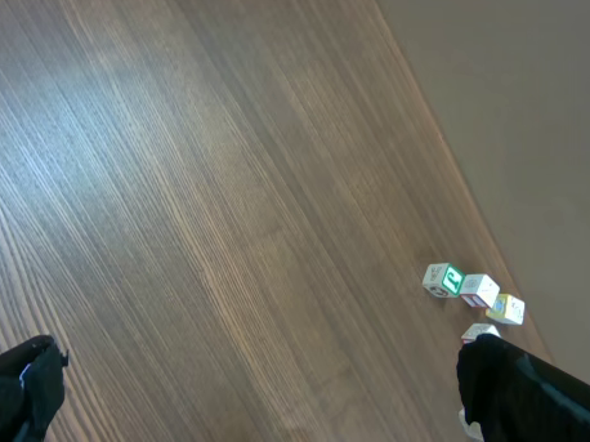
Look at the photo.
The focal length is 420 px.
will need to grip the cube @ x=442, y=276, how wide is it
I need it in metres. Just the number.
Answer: 0.045
